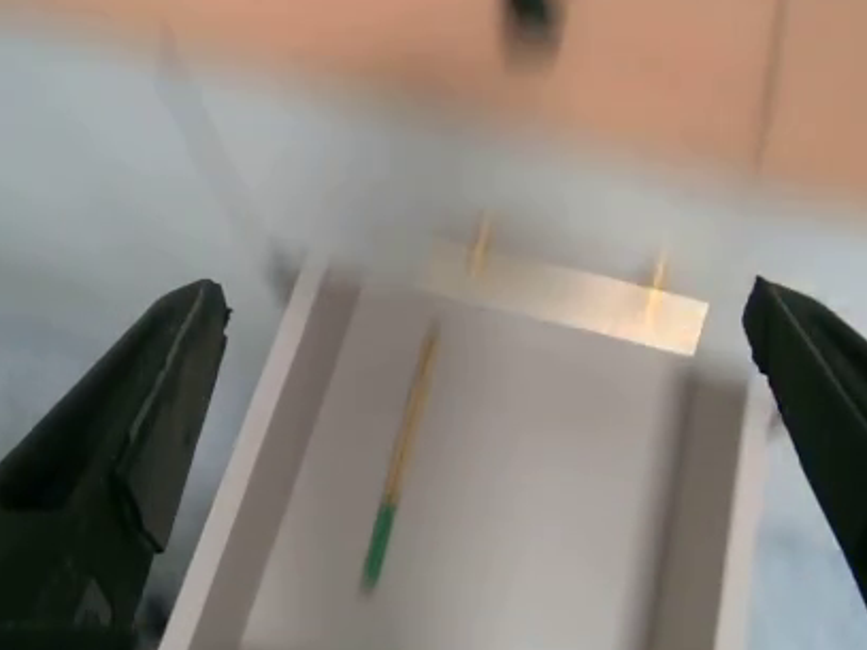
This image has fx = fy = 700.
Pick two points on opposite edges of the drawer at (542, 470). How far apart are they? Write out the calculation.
Real size ≈ 37.4 cm
Edges: (229, 467), (761, 473)
Size in pixels = √((761 − 229)² + (473 − 467)²) = 532 px
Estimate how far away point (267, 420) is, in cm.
49.3
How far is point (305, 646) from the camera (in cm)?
58.0
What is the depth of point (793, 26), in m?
0.27
